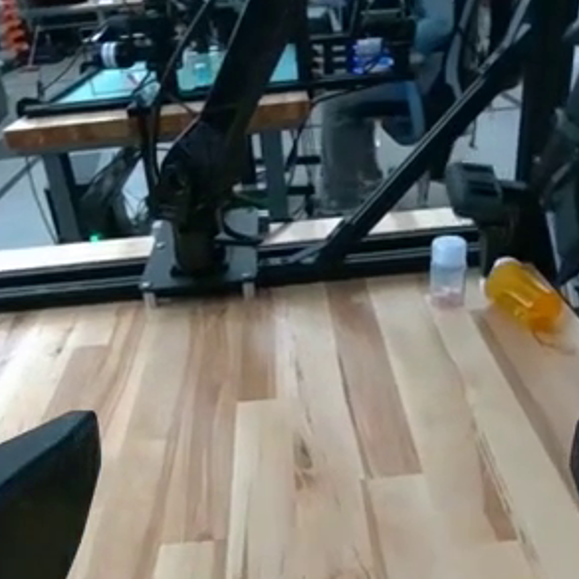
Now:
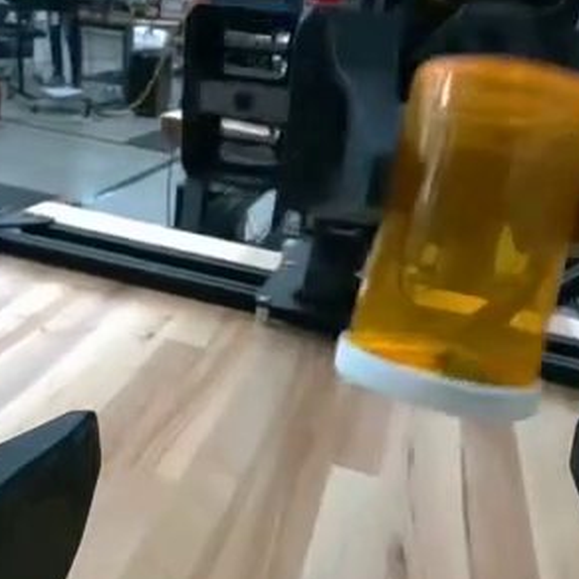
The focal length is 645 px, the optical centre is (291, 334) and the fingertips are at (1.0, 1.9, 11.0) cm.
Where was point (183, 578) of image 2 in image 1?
[143, 523]
